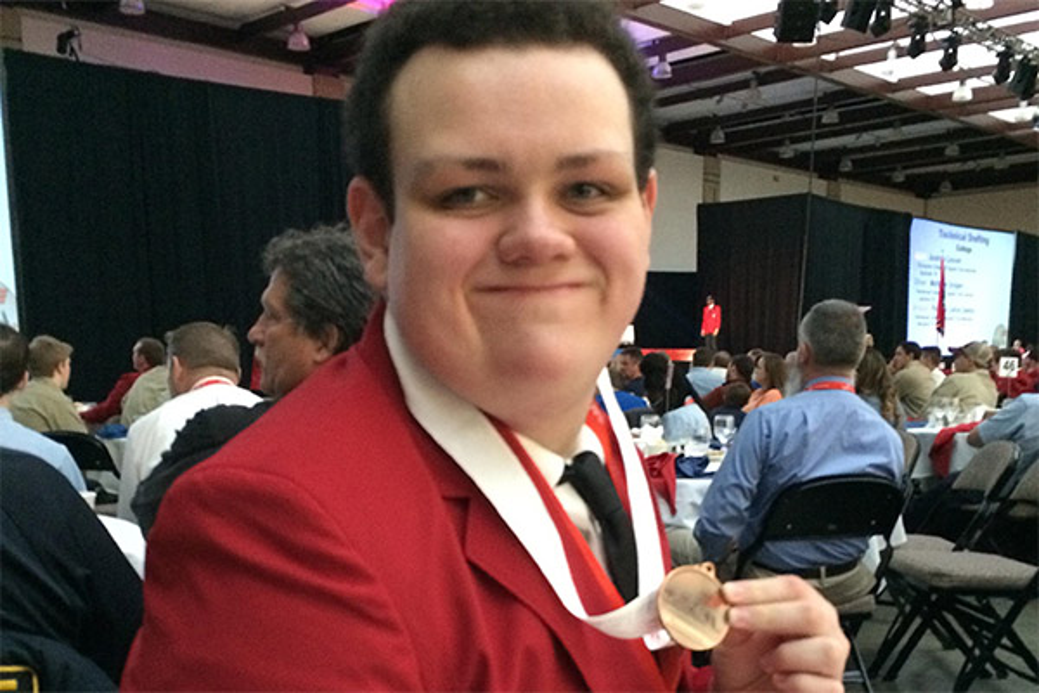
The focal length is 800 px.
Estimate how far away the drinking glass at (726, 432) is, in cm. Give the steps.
Endpoints: (725, 414), (724, 449)
Actual span ≈ 19.5 cm
Apparent span = sqrt((725 - 724)^2 + (449 - 414)^2) = 35 px
Distance from the camera = focal length * actual span / apparent span = 800 * 19.5 / 35 = 445.7 cm
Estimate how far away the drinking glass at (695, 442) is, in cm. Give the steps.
Endpoints: (697, 429), (697, 456)
Actual span ≈ 14.6 cm
Apparent span = 456 - 429 = 27 px
Distance from the camera = focal length * actual span / apparent span = 800 * 14.6 / 27 = 432.6 cm
